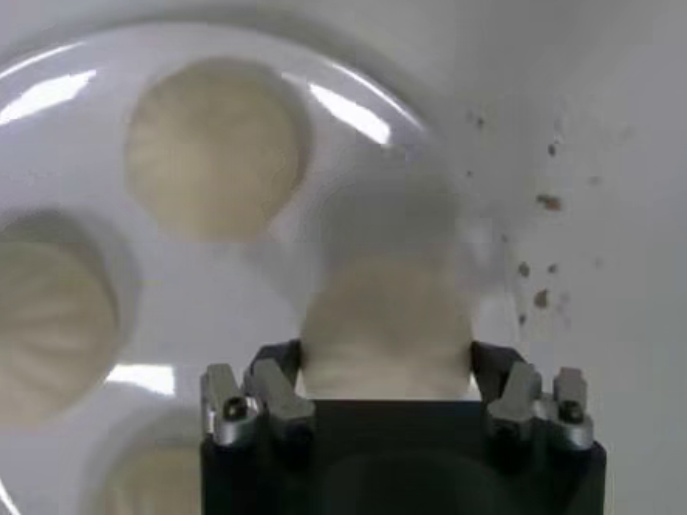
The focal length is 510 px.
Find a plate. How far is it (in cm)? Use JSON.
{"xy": [62, 95], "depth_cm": 25.0}
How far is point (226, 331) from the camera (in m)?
0.278
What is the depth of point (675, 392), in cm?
32.8
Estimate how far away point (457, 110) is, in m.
0.306
